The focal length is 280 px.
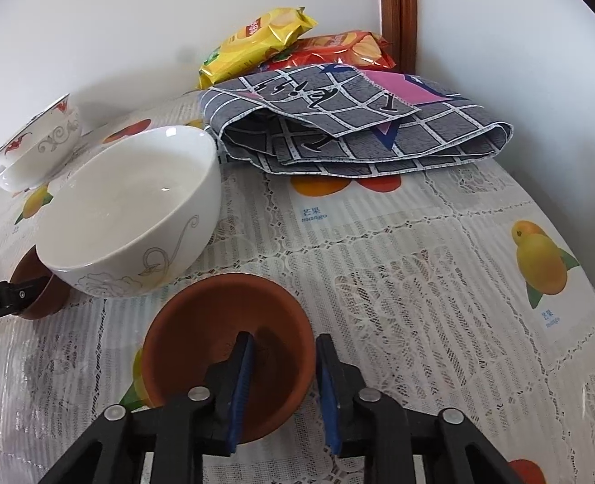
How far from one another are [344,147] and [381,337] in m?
0.137

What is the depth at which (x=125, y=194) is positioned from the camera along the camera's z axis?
0.174 metres

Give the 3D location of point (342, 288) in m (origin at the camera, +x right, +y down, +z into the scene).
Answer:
(0.024, 0.024, 0.144)

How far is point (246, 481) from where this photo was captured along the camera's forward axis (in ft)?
0.273

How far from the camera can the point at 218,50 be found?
1.079 ft

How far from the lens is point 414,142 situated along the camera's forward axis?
0.200 m

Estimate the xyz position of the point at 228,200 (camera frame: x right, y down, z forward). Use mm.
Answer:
(-49, -30, 196)

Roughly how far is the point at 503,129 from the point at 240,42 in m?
0.339

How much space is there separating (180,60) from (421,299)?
0.523m

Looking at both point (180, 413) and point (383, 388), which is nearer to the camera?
point (180, 413)

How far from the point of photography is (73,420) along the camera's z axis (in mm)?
95

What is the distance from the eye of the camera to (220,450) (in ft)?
0.186

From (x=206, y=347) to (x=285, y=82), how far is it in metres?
0.256

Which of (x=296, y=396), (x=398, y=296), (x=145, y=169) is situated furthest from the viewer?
(x=145, y=169)

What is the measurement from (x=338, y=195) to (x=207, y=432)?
0.541 ft

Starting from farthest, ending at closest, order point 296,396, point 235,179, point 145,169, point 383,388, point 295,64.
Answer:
point 295,64, point 235,179, point 145,169, point 383,388, point 296,396

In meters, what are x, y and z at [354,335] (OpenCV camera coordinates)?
(0.027, 0.044, 0.126)

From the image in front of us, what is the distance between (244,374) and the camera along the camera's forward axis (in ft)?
0.284

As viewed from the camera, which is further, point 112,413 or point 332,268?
point 332,268

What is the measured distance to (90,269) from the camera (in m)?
0.094

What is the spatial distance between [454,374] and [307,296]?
0.283 feet

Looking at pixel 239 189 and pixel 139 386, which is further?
pixel 239 189

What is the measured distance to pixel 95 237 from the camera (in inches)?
6.00
